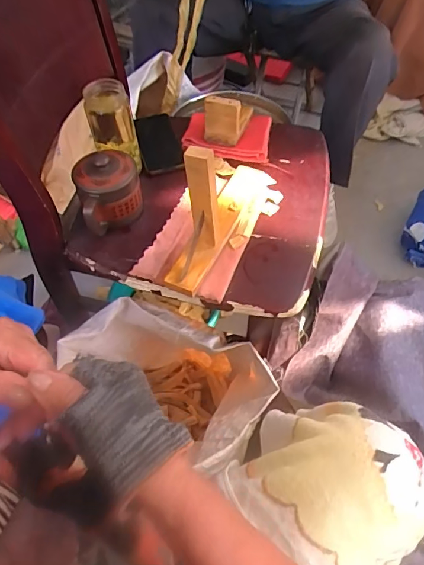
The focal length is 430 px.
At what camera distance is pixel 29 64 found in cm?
55.6

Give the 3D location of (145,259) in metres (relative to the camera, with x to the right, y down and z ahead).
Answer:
(-0.098, -0.033, 0.630)

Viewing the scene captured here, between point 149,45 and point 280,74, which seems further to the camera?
point 280,74

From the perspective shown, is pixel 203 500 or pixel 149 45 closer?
pixel 203 500

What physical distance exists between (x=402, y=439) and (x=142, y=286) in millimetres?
379

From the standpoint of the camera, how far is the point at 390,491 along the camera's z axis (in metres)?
0.399

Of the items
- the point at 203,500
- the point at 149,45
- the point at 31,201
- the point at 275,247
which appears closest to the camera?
the point at 203,500

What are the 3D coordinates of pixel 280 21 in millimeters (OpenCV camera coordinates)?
(160, -606, 996)

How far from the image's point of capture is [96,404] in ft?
0.885

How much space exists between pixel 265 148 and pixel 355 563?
61.9cm

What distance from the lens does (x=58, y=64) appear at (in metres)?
0.601

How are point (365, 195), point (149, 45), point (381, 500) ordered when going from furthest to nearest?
point (365, 195) → point (149, 45) → point (381, 500)

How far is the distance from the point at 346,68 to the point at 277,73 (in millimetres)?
500

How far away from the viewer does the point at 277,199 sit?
2.293 ft

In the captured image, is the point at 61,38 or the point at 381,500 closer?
the point at 381,500

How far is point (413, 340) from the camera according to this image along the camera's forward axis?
0.764 metres

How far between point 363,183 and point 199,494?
3.909ft

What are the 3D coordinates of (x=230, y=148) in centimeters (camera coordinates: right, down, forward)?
(3.3, -23.6, 75.5)

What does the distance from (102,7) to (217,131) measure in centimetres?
26.0

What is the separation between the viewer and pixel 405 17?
1130 mm

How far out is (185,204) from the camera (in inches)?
27.50

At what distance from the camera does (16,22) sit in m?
0.516

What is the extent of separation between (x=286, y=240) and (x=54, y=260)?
0.361m
